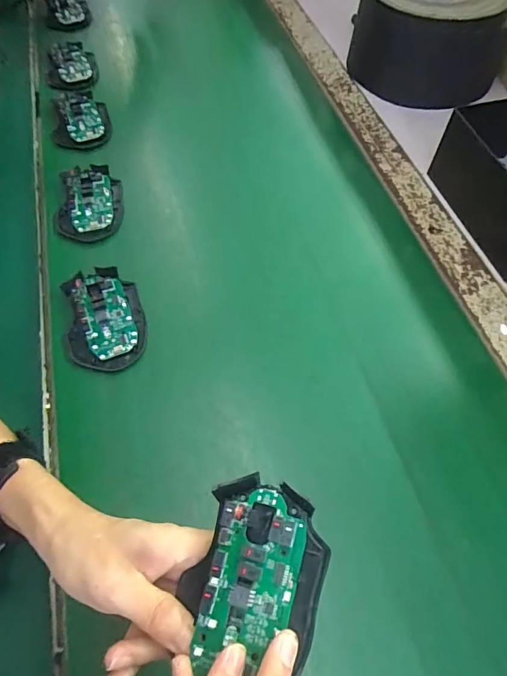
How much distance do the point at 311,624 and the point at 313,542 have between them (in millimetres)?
38

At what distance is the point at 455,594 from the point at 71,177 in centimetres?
58.1

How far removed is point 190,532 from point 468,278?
1.255 feet

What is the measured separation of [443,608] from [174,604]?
197 mm

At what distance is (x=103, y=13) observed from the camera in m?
0.897

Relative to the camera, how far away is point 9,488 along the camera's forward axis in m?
0.295

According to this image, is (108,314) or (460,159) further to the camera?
(460,159)

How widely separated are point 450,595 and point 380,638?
0.059m

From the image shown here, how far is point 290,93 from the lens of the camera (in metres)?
0.683

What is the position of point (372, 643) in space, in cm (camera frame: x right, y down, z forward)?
(8.2, 21.1, 30.5)

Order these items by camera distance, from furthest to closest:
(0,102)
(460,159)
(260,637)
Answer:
(0,102) → (460,159) → (260,637)

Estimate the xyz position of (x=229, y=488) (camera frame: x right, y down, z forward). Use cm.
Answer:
(-1.4, 8.6, 25.1)

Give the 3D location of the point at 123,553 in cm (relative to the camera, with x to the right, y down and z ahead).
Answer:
(-7.3, 12.0, 24.6)

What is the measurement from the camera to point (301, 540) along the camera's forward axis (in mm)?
240

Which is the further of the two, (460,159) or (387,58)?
(387,58)

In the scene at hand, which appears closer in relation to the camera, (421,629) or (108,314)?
(421,629)

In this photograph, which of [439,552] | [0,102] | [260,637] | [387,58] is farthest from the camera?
[0,102]

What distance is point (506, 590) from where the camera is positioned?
315mm

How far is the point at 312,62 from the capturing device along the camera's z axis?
719 mm

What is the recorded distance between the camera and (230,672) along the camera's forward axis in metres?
0.210

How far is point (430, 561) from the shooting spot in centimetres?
32.9

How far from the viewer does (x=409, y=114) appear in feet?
2.136

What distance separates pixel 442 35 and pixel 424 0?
54 millimetres
